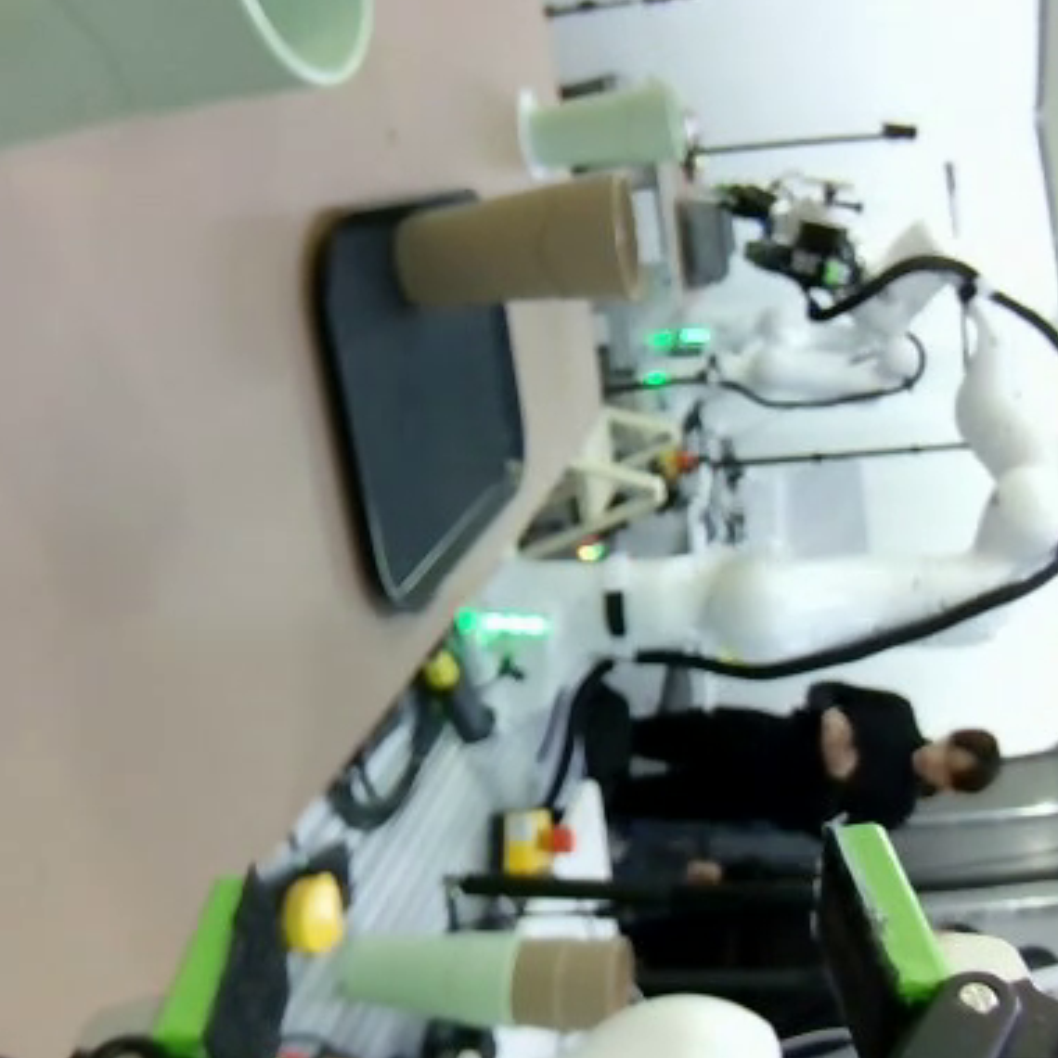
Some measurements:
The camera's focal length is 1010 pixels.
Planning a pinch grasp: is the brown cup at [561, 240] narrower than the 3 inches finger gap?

Yep.

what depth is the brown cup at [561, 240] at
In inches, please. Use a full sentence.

The distance from the camera to the brown cup at [561, 240] is 21.9 inches.

